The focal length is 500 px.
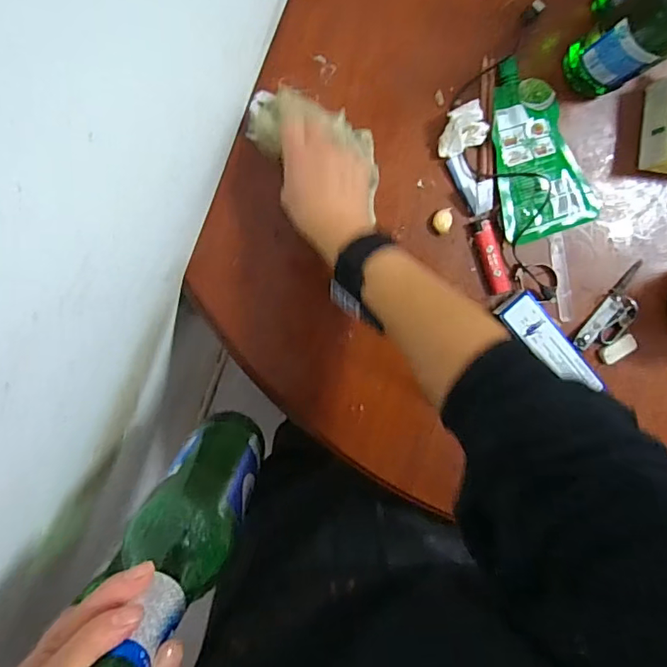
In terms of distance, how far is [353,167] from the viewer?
45.0cm

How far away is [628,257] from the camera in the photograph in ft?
1.759

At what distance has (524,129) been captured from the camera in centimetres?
50.5

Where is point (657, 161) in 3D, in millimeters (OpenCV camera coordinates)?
(347, -185, 501)

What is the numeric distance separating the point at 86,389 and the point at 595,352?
0.496m

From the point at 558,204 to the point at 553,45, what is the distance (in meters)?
0.177

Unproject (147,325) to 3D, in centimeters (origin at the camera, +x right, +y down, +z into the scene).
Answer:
(-16.3, -1.0, 45.3)

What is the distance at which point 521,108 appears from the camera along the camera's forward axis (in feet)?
1.650

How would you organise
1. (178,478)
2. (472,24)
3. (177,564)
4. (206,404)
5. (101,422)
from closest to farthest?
(177,564) → (178,478) → (101,422) → (472,24) → (206,404)

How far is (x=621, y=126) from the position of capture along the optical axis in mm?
522

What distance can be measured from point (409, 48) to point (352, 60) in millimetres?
63

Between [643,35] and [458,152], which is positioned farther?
[458,152]

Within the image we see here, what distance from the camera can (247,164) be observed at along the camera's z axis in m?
0.497

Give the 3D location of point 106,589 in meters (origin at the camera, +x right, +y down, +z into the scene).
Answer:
(-0.117, 0.129, 0.282)

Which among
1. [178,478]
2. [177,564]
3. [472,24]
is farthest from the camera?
[472,24]

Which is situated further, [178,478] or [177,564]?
[178,478]

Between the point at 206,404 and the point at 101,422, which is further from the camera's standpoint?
the point at 206,404

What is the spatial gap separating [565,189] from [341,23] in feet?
0.972

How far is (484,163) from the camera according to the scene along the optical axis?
1.682ft

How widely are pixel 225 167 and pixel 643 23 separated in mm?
403

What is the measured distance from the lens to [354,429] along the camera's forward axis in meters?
0.547

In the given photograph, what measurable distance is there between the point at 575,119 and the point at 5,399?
582mm

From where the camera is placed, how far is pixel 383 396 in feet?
1.767
